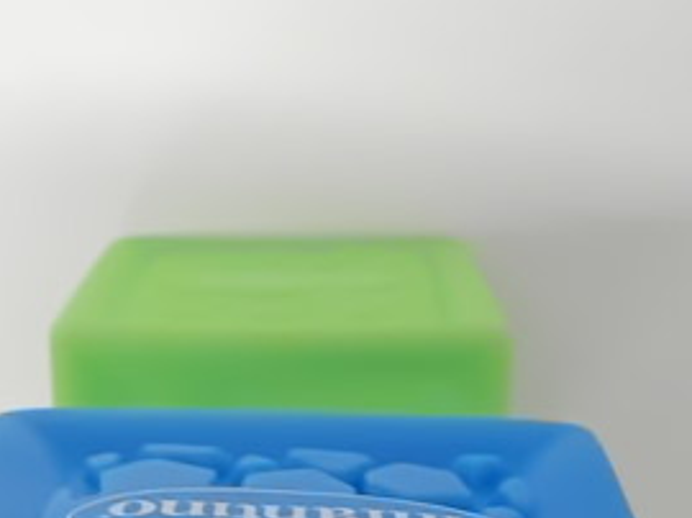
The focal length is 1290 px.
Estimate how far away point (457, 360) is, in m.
0.15
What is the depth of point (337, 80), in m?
0.19
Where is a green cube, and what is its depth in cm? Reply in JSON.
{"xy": [375, 326], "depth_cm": 15.2}
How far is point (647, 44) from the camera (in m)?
0.19
